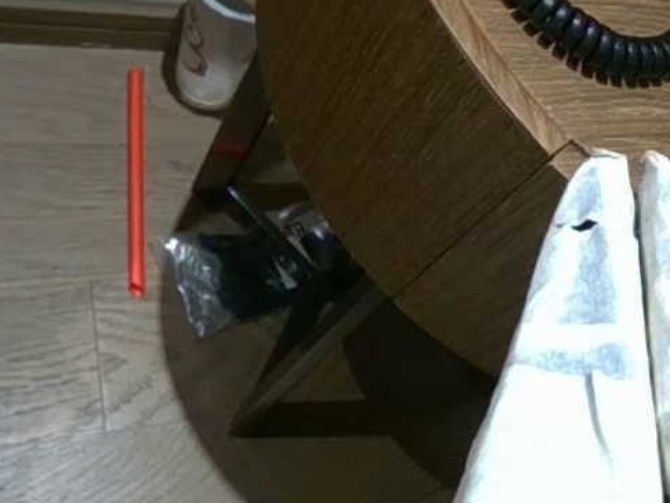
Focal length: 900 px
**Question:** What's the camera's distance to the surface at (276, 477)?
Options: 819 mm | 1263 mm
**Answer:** 819 mm

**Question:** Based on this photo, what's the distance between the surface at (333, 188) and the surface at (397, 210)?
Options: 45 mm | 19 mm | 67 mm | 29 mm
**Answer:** 45 mm

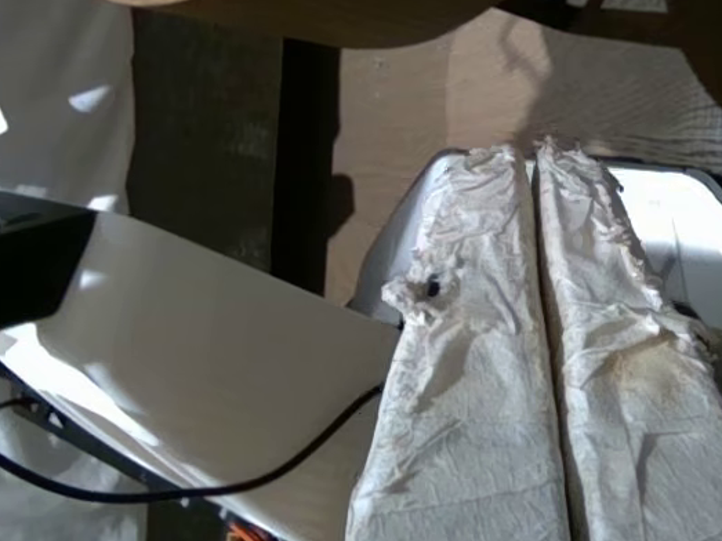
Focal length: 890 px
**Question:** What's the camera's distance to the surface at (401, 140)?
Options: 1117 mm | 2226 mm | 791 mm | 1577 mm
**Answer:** 1117 mm

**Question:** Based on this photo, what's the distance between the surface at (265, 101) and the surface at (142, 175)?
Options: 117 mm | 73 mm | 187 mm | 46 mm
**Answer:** 187 mm

